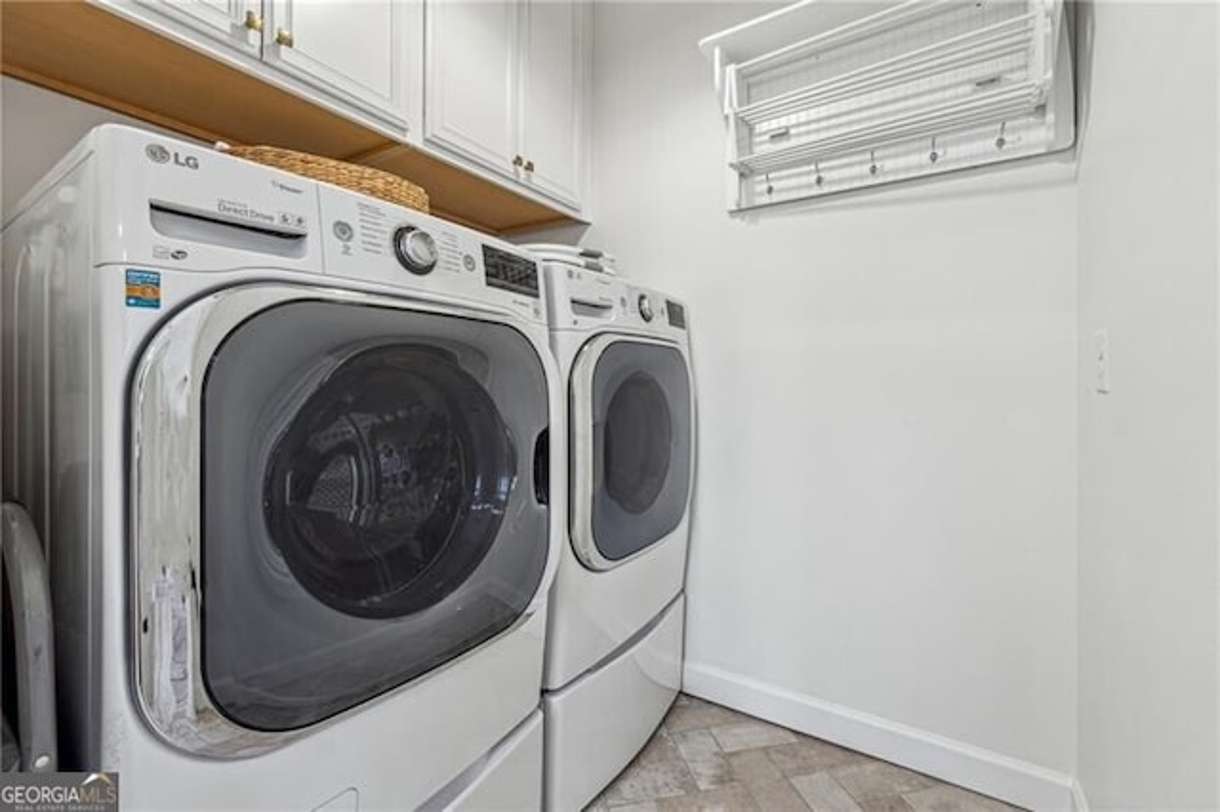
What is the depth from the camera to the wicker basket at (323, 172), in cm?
100.7
